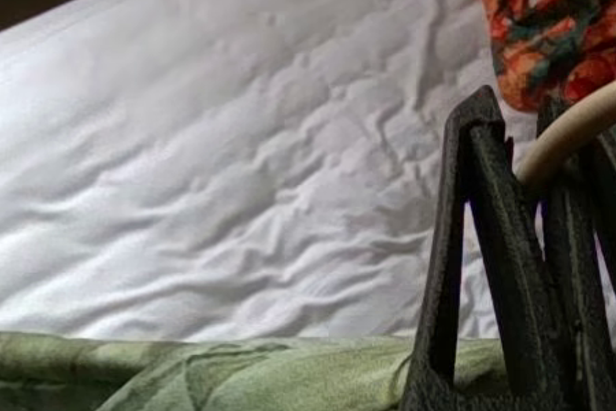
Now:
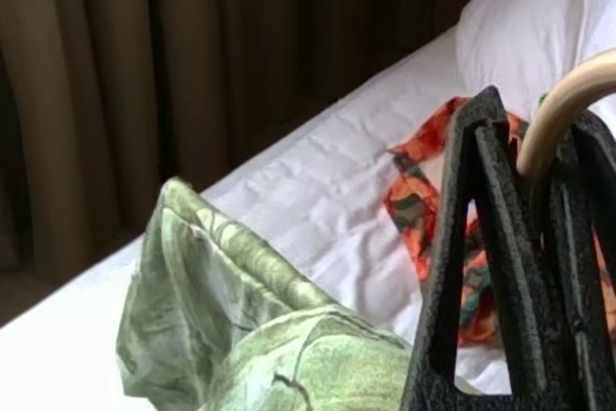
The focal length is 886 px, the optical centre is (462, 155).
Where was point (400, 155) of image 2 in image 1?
out of view
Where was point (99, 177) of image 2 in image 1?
out of view
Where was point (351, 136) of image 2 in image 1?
out of view
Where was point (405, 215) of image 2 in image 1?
out of view
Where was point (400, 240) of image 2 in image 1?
out of view
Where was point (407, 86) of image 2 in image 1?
out of view
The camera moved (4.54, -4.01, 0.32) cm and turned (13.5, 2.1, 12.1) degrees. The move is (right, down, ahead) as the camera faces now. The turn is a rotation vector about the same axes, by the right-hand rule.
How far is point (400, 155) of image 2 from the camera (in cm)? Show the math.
Same point in image 1: out of view, so can't triangulate
Estimated depth ≈ 124.8 cm
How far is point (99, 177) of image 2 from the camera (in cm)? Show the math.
Same point in image 1: out of view, so can't triangulate
Estimated depth ≈ 180.6 cm
